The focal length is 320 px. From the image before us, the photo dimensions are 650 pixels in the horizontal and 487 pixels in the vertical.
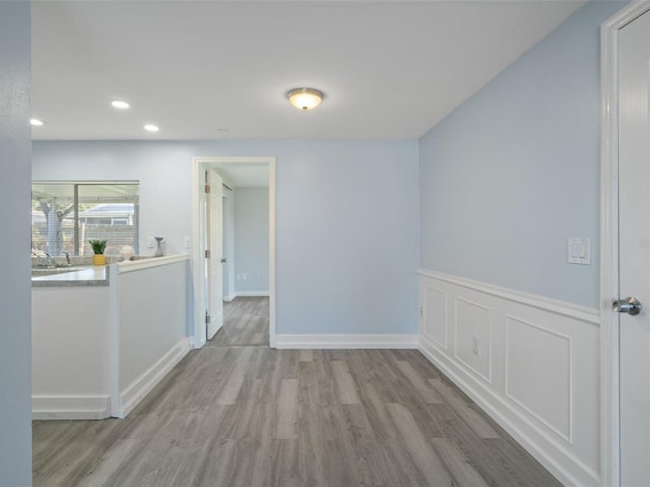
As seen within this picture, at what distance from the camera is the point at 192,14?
1.53 meters

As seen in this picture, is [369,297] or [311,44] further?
[369,297]

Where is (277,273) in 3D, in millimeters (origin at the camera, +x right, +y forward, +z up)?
(-536, 3513, -340)

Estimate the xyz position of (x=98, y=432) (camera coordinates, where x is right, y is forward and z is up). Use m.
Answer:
(-1.42, 1.93, -1.19)

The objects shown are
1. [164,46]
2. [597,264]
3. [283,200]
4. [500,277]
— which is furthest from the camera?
[283,200]

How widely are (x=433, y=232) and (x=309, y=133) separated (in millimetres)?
1625

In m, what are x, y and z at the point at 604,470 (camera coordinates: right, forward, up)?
(1.21, 1.40, -0.98)

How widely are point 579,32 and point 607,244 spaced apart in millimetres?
1025

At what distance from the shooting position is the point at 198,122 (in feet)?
9.55

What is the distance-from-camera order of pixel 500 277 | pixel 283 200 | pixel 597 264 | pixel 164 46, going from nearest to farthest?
pixel 597 264
pixel 164 46
pixel 500 277
pixel 283 200

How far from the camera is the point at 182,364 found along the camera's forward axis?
3.05 metres

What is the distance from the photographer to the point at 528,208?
189 centimetres

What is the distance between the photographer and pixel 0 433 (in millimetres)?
996

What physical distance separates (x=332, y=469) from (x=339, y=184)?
2.64 meters

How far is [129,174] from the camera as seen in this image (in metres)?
3.46

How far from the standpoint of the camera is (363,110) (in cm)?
270

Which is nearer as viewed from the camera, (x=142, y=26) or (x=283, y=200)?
(x=142, y=26)

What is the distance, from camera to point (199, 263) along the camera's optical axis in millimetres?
3512

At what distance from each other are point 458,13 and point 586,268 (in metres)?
1.37

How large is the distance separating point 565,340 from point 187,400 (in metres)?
2.46

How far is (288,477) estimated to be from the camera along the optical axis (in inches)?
63.0

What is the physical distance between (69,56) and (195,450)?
2436 millimetres

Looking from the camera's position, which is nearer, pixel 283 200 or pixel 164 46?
pixel 164 46
